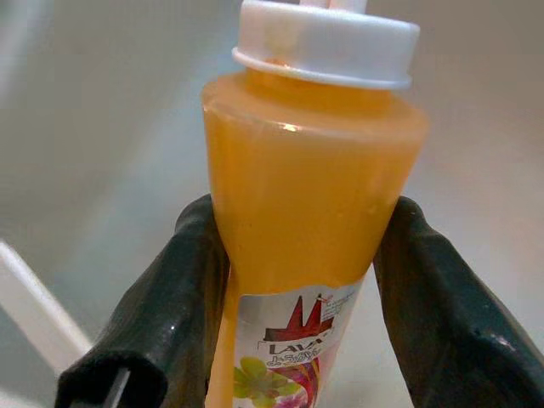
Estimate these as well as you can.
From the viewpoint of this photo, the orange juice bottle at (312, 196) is 6 centimetres away.
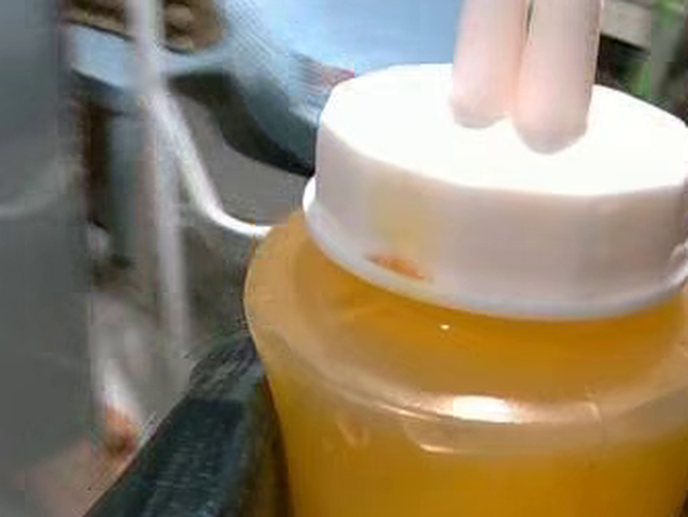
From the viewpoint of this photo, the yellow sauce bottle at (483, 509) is 7 centimetres away.
